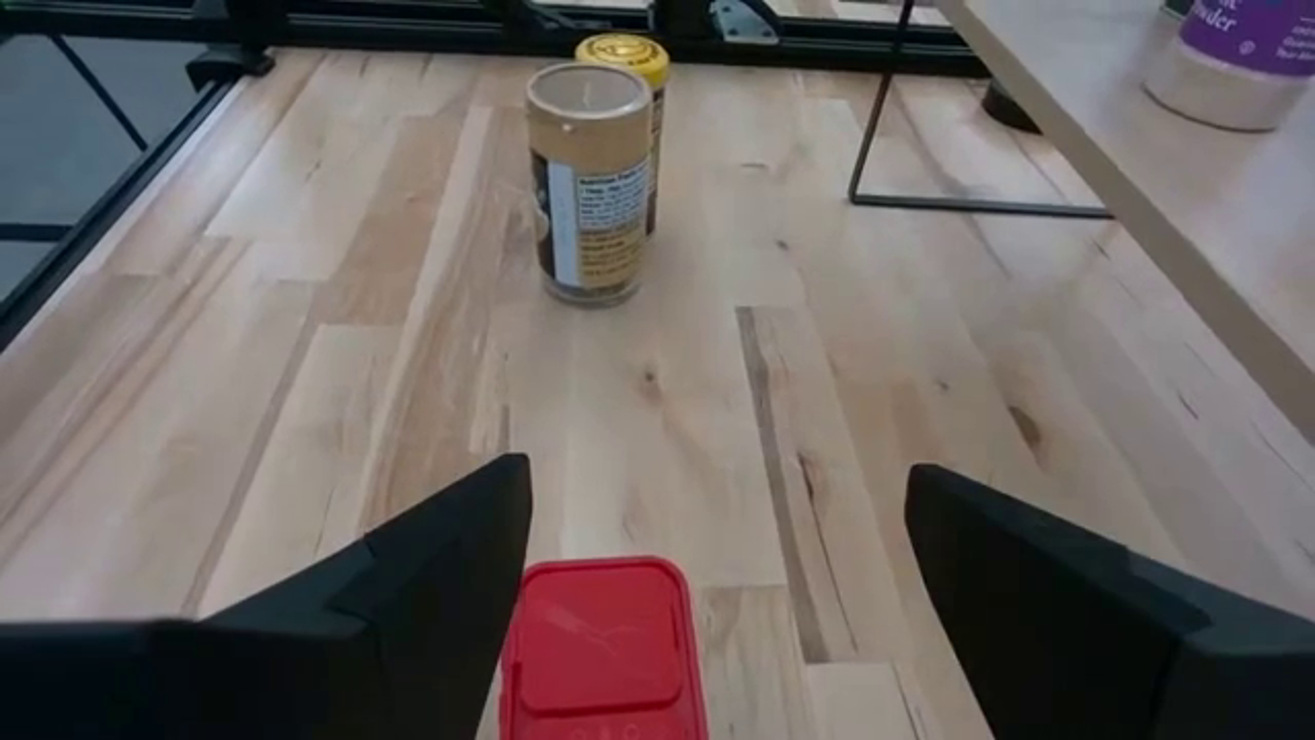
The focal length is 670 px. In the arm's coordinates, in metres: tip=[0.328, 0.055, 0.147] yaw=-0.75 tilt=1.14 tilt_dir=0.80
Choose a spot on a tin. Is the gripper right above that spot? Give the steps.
Tin: pixel (598, 648)
Going straight down, the gripper lands at: (691, 668)
Gap right in the picture ≈ -0.023 m
Gap up in the picture ≈ 0.004 m
Picture right, in the arm's axes = (cos(yaw), sin(yaw)) = (cos(-0.75), sin(-0.75)) = (0.732, -0.682)
Picture up, in the arm's axes = (-sin(yaw), cos(yaw)) = (0.682, 0.732)
Move = gap right * picture right + gap up * picture up = -0.023 * (0.732, -0.682) + 0.004 * (0.682, 0.732) = (-0.014, 0.019) m
New position = tip + move = (0.328, 0.055) + (-0.014, 0.019) = (0.314, 0.074) m
Distance to move = sqrt((-0.014)^2 + 0.019^2) = 0.024 m
Lined up (within 0.02 m)? 0.024 >= 0.02, so no
